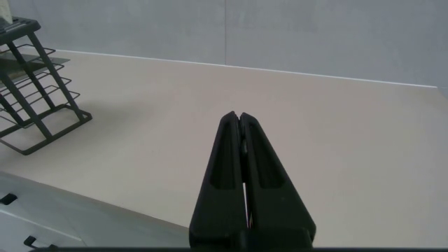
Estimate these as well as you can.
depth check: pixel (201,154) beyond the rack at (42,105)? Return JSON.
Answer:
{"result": false}
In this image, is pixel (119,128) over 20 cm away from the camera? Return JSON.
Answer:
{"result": true}
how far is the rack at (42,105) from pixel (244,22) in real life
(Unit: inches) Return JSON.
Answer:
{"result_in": 23.4}
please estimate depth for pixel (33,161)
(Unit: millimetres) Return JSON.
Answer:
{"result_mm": 424}
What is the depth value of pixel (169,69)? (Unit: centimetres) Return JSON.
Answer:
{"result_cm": 68.5}
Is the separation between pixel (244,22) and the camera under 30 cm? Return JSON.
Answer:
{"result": false}
